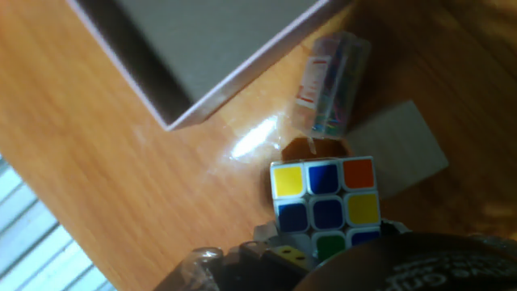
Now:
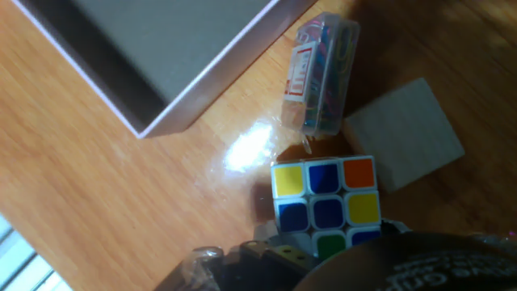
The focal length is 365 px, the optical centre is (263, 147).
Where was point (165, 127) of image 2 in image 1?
[189, 121]
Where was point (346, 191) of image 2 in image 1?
[345, 191]
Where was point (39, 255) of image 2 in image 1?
[61, 226]
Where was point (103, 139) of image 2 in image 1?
[127, 124]
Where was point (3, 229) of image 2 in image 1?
[29, 198]
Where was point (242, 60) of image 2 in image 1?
[262, 65]
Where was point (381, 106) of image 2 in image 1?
[383, 118]
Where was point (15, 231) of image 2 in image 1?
[40, 201]
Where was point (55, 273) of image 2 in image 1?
[75, 243]
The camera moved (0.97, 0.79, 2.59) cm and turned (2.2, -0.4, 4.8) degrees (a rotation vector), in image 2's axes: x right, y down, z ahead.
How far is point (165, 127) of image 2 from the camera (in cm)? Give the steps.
In image 1: (189, 121)
Lens distortion: small
Without the rotation = (189, 121) rotated by (-2.2, 0.4, -4.8) degrees = (190, 141)
Parallax in x = 190 − 165 = 25 px
Pixels from centre = 190 − 263 = -73 px
Depth = (focal length × move right − pixels from centre × move ahead) / parallax = (365 × 0.97 − (-73) × 2.59) / 25 = (354.05 − (-189.07)) / 25 = 543.12 / 25 = 21.7 cm
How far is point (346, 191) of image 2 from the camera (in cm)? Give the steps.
In image 1: (345, 191)
Lens distortion: small
Without the rotation = (345, 191) rotated by (-2.2, 0.4, -4.8) degrees = (352, 198)
Parallax in y = 198 − 191 = 7 px, too small to triangulate
Estimated depth ≈ 16.6 cm
